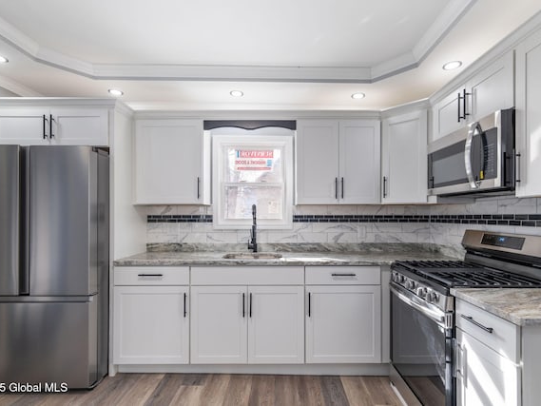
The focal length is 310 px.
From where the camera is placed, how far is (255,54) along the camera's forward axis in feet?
8.00

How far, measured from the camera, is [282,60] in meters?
2.52

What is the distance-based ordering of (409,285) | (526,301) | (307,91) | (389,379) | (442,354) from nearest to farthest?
(526,301)
(442,354)
(409,285)
(389,379)
(307,91)

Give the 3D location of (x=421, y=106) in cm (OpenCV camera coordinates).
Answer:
(126, -80, 254)

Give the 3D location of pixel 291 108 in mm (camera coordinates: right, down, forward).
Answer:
(219, -981, 3204)

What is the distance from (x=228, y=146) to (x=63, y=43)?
4.97 ft

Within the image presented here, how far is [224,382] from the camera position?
238 cm

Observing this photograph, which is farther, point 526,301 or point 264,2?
point 264,2

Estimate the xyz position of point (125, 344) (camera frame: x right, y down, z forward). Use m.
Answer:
(-1.16, 1.13, 2.48)

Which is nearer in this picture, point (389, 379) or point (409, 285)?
point (409, 285)

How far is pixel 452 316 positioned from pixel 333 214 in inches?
63.8

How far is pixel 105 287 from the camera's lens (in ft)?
8.00

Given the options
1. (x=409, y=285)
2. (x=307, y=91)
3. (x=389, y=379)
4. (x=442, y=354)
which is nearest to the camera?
(x=442, y=354)

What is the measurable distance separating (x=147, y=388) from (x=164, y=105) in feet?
8.39

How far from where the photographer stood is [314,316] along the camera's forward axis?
244cm

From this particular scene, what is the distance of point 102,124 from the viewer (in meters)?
2.51

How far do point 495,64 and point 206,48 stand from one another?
1.91 metres

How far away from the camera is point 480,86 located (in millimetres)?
1868

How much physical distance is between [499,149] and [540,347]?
3.16 feet

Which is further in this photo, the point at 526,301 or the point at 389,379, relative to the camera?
the point at 389,379

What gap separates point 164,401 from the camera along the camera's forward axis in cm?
215

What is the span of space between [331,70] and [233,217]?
164 cm

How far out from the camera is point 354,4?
187cm
